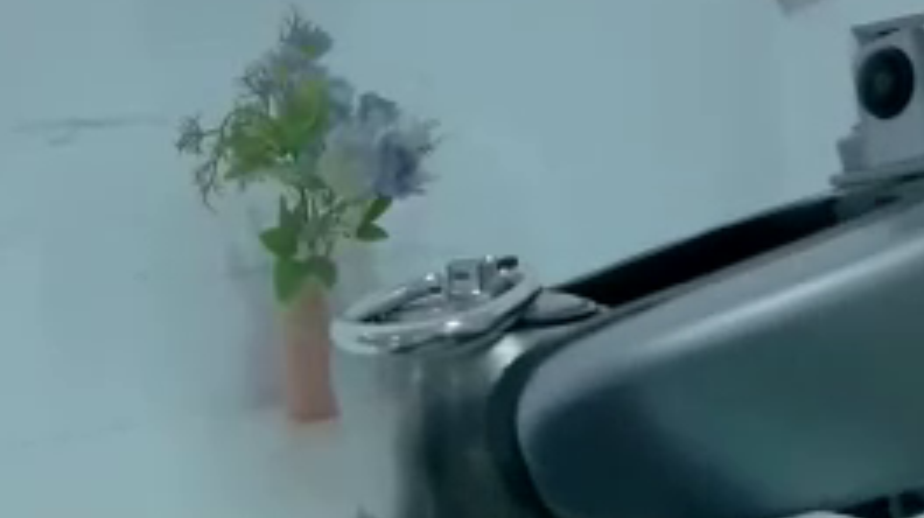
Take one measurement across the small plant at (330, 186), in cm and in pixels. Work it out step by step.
True size ≈ 15.4 cm
Endpoints: (236, 98), (384, 237)
Size in the image = √((384 - 236)² + (237 - 98)²) = 203 px
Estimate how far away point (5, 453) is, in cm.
37.3
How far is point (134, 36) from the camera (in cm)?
40.7
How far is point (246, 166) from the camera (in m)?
0.353
